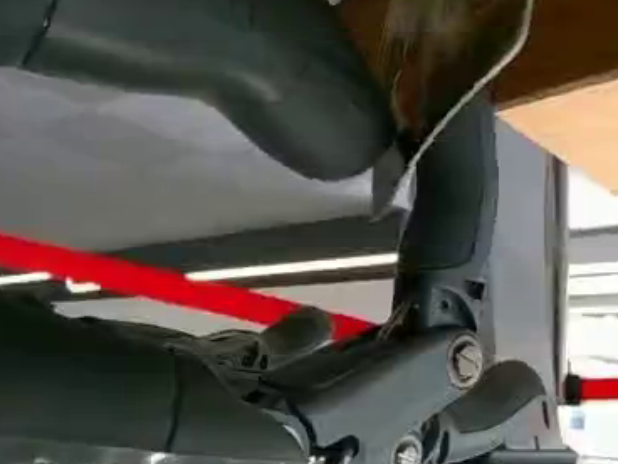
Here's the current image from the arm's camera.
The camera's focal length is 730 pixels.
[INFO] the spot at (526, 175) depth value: 141.1 centimetres.
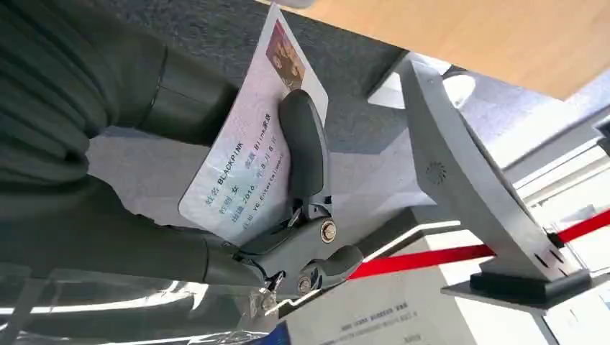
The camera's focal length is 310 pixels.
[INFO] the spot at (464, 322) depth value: 267.8 centimetres.
